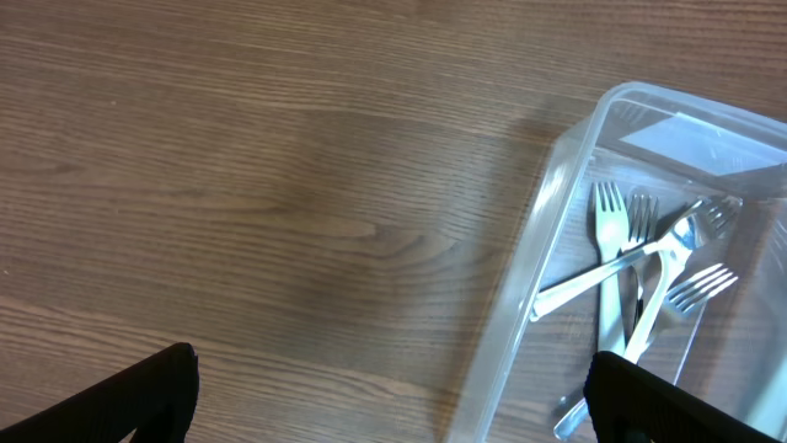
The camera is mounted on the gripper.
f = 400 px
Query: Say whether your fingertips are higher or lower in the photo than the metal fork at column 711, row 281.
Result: lower
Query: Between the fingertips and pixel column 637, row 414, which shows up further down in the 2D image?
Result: pixel column 637, row 414
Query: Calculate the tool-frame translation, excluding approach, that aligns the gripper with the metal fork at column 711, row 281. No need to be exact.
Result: right 259 mm, then down 113 mm
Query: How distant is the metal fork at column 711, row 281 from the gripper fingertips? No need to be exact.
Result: around 347 mm
